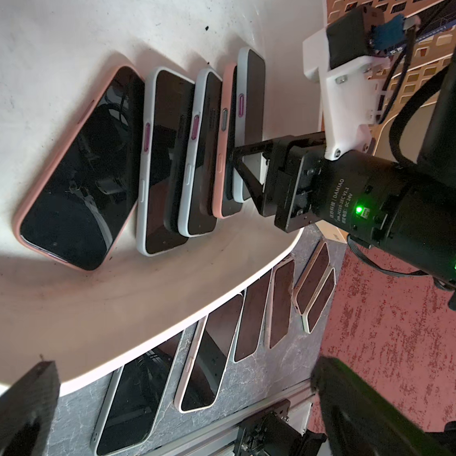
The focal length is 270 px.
Along the gripper's pointing direction, the pink-cased phone located at x=66, y=143 lies ahead of the fingertips by 13.2 cm.
Lining my fingers up with the pink-cased phone located at x=66, y=143 takes a sideways move of 8.6 cm left.
Relative to where the jaws point in the wrist view, the pink-cased phone located at x=66, y=143 is 4.6 cm up.
